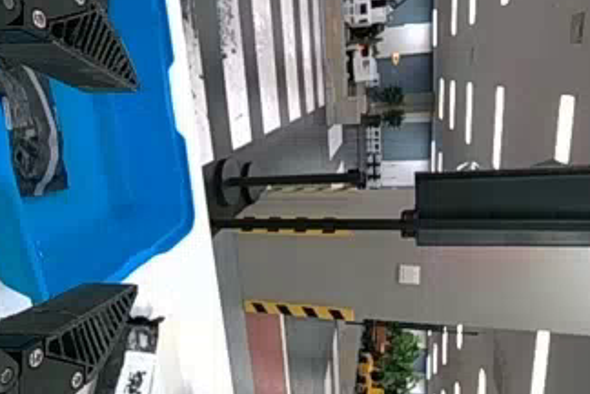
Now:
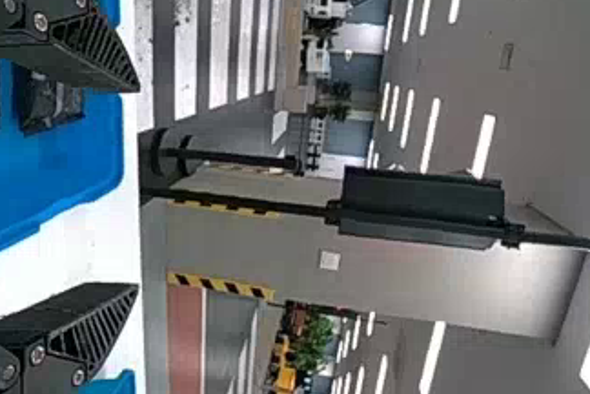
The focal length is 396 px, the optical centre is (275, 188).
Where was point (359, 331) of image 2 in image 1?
[448, 343]
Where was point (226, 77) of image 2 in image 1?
[277, 100]
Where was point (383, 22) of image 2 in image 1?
[427, 19]
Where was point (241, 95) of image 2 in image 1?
[293, 116]
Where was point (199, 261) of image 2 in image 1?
[274, 287]
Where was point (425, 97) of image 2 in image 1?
[486, 88]
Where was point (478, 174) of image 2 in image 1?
[564, 161]
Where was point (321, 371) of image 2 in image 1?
[411, 389]
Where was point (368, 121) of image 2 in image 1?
[426, 122]
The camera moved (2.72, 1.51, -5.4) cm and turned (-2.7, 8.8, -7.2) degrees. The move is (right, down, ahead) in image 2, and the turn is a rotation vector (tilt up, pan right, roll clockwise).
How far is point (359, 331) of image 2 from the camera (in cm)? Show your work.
Match in image 1: (448, 343)
Lens distortion: small
With the camera's turn undone = (448, 343) rotated by (2.7, -8.8, 7.2) degrees = (360, 330)
Shift in x = 360 - 359 = 1 px, too small to triangulate
Depth ≈ 1041.1 cm
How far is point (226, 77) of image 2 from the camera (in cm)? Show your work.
Match in image 1: (277, 100)
Lens distortion: small
With the camera's turn undone = (277, 100) rotated by (2.7, -8.8, 7.2) degrees = (228, 76)
Shift in x = 228 - 226 = 2 px, too small to triangulate
Depth ≈ 381.0 cm
